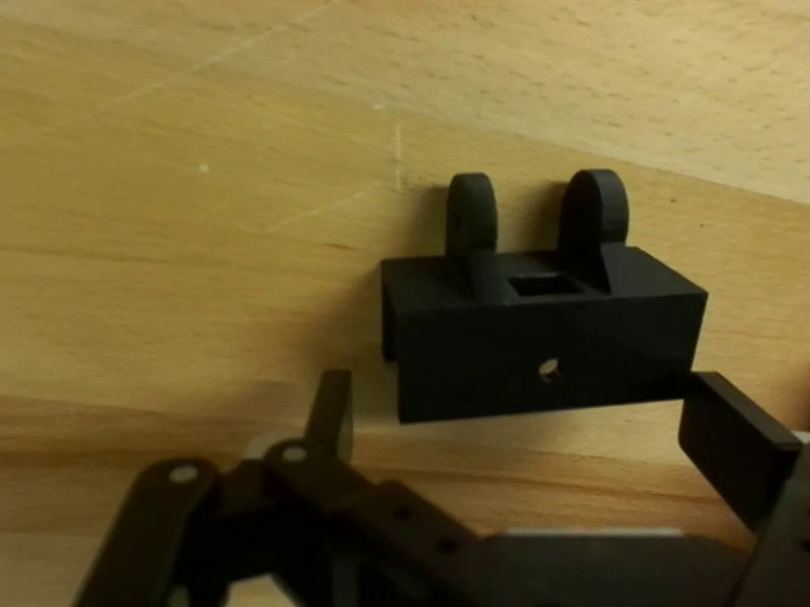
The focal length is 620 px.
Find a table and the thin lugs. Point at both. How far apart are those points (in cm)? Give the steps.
Table: at (113, 319), depth ~ 16.3 cm
Thin lugs: at (588, 212), depth ~ 15.6 cm
Gap in the image plane ~ 12.6 cm
Depth gap = 16.3 - 15.6 = 0.7 cm
Distance = sqrt(gap in the image plane**2 + depth gap**2) = sqrt(12.6**2 + 0.7**2) = 12.6 cm
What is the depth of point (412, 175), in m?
0.160
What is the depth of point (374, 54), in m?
0.147
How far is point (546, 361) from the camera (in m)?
0.148
